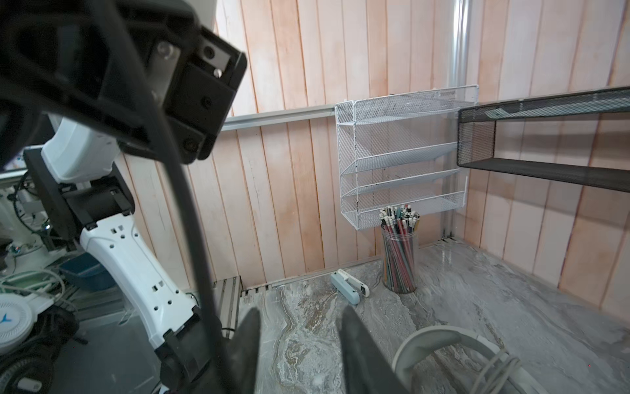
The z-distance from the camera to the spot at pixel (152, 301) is 320 millimeters.
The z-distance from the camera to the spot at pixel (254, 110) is 598 millimeters.
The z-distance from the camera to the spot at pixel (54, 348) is 440 millimeters.
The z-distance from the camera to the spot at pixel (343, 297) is 550 millimeters.
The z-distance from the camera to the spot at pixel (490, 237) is 650 millimeters.
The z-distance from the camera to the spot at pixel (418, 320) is 459 millimeters.
